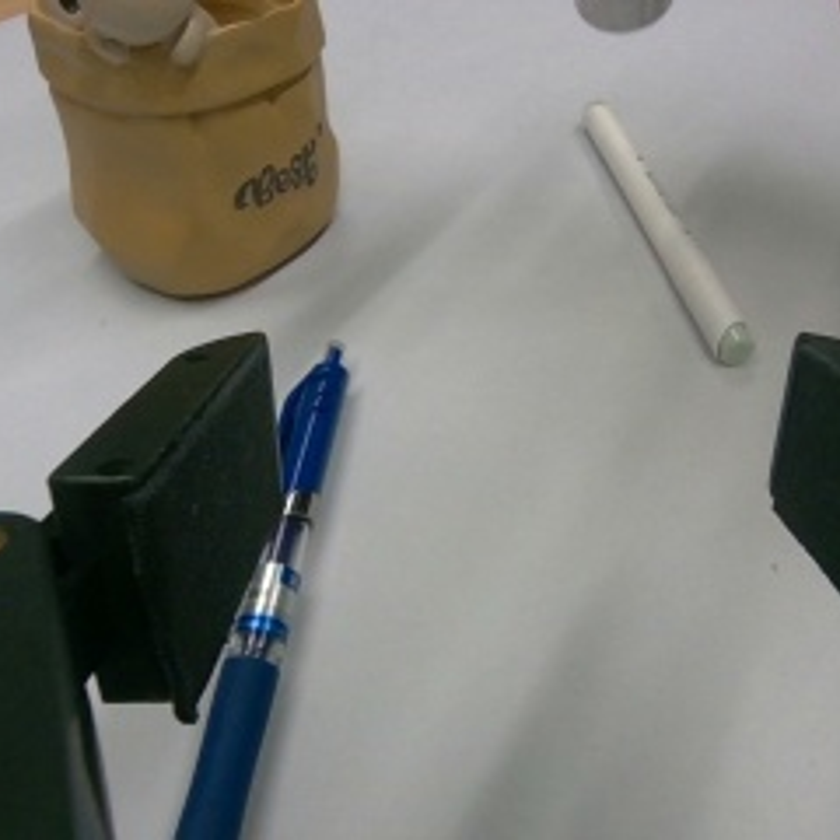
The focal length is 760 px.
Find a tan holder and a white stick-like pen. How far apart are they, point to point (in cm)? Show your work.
Tan holder: at (197, 159), depth ≈ 20.8 cm
White stick-like pen: at (663, 225), depth ≈ 25.8 cm
Difference in the image plane ≈ 14.0 cm
Depth difference = 25.8 - 20.8 = 5.0 cm
Straight-line distance = sqrt(difference in the image plane^2 + depth difference^2) = sqrt(14.0^2 + 5.0^2) = 14.9 cm
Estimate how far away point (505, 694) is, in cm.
16.2
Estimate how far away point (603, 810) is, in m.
0.147
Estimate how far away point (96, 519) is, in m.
0.072
